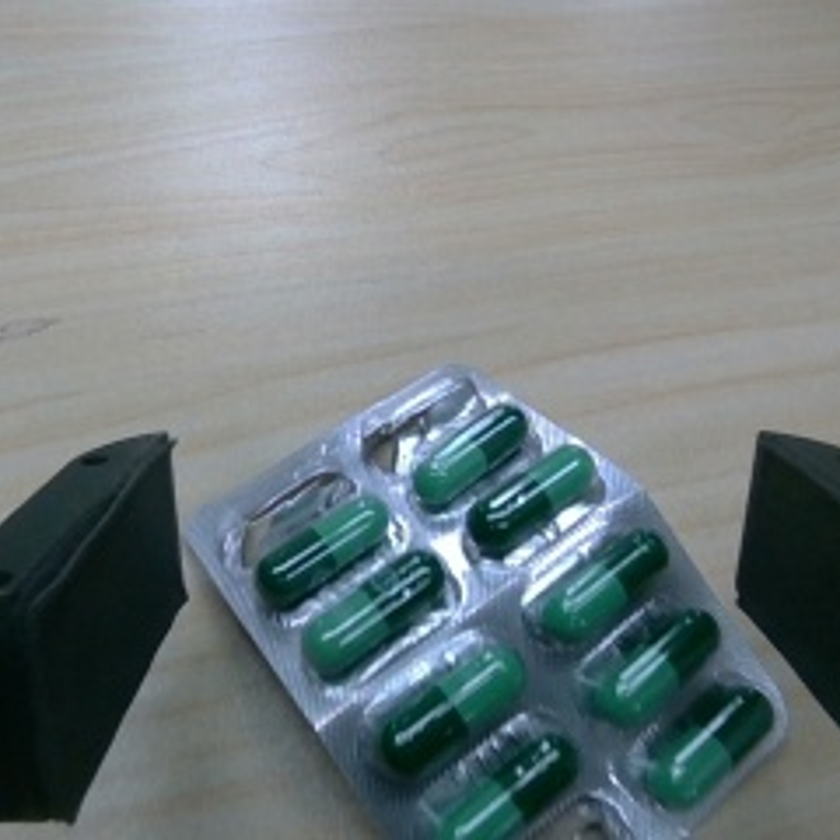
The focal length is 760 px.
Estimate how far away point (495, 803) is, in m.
0.092
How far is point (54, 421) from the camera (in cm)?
13.3
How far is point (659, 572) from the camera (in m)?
0.105
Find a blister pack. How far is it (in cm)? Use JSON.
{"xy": [491, 631], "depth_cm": 10.1}
